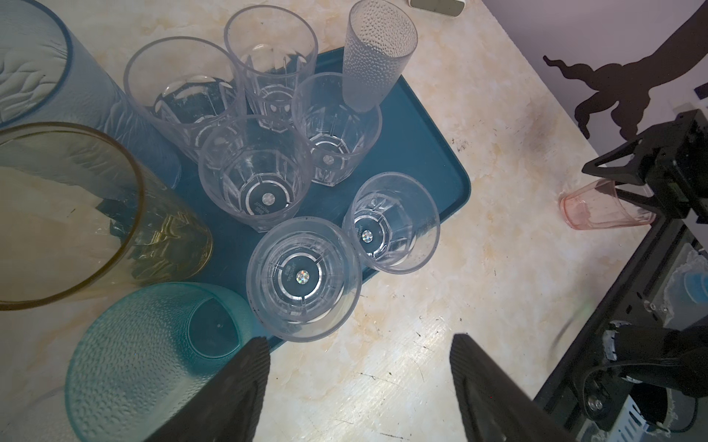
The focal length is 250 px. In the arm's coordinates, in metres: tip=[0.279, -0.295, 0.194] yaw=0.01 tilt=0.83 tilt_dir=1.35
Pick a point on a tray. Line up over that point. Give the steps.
Tray: at (411, 149)
Going straight down, the gripper lands at: (314, 321)
Error right in the picture ≈ 0.123 m
Error up in the picture ≈ 0.210 m
Picture right, in the arm's axes = (cos(yaw), sin(yaw)) = (cos(0.01), sin(0.01)) = (1.000, 0.010)
Picture up, in the arm's axes = (-sin(yaw), cos(yaw)) = (-0.010, 1.000)
Move = error right × picture right + error up × picture up = 0.123 × (1.000, 0.010) + 0.210 × (-0.010, 1.000) = (0.121, 0.211) m
Goal = tip + move = (0.279, -0.295) + (0.121, 0.211) = (0.400, -0.084) m
Distance to move = √(0.121² + 0.211²) = 0.243 m
Lined up before the move (within 0.02 m)? 0.243 ≥ 0.02, so no
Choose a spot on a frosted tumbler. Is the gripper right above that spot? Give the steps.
Frosted tumbler: at (79, 89)
Going straight down, the gripper lands at: (314, 321)
Error right in the picture ≈ -0.145 m
Error up in the picture ≈ 0.117 m
Picture right, in the arm's axes = (cos(yaw), sin(yaw)) = (cos(0.01), sin(0.01)) = (1.000, 0.010)
Picture up, in the arm's axes = (-sin(yaw), cos(yaw)) = (-0.010, 1.000)
Move = error right × picture right + error up × picture up = -0.145 × (1.000, 0.010) + 0.117 × (-0.010, 1.000) = (-0.146, 0.116) m
Goal = tip + move = (0.279, -0.295) + (-0.146, 0.116) = (0.133, -0.179) m
Distance to move = √((-0.146)² + 0.116²) = 0.186 m
Lined up (within 0.02 m)? 0.186 ≥ 0.02, so no
